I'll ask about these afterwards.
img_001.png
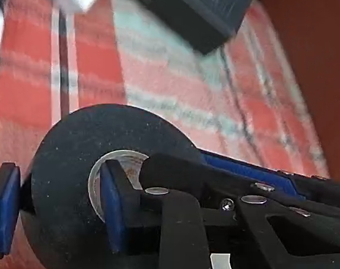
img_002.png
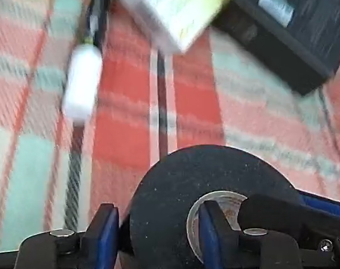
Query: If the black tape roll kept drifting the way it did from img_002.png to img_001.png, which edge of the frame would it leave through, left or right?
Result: Left
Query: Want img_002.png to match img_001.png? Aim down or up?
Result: Down
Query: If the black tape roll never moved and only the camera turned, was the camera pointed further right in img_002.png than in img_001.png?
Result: No
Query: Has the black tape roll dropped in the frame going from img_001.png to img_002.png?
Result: Yes
